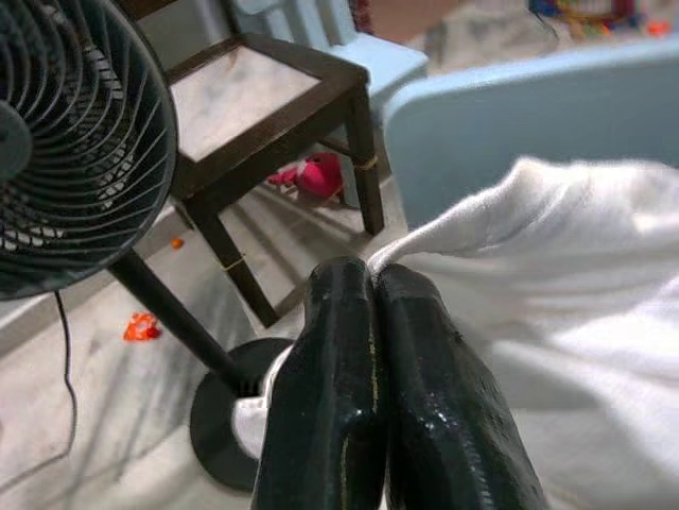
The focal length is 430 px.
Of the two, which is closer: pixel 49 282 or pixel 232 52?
pixel 49 282

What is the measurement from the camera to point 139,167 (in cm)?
34.3

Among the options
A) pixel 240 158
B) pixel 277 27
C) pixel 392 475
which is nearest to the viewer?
pixel 392 475

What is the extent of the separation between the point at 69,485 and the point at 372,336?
1053 millimetres

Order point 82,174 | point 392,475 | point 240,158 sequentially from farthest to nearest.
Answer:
1. point 240,158
2. point 82,174
3. point 392,475

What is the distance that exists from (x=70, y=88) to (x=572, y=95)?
1.197ft

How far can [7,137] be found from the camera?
288 mm

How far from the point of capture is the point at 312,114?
72.0cm

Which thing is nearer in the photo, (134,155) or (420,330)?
(420,330)

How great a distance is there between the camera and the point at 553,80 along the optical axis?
31.2 cm

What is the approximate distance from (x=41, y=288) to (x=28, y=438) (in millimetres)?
820

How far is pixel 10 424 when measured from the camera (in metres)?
0.942

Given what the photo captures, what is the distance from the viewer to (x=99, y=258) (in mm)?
355

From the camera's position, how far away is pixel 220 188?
2.173 feet

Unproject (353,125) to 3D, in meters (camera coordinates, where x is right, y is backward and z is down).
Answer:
(0.023, -0.834, -0.256)

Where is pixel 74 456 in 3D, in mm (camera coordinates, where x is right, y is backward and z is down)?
(-554, -877, 412)

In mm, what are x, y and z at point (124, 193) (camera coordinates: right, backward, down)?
(-178, -348, -52)

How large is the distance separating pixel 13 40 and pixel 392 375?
33.4 cm

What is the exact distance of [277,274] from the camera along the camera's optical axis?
3.583ft

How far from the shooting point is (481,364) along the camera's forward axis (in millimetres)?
66

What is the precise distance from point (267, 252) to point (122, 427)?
0.521 meters

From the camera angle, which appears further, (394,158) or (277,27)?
(277,27)

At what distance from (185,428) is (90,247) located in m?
0.651
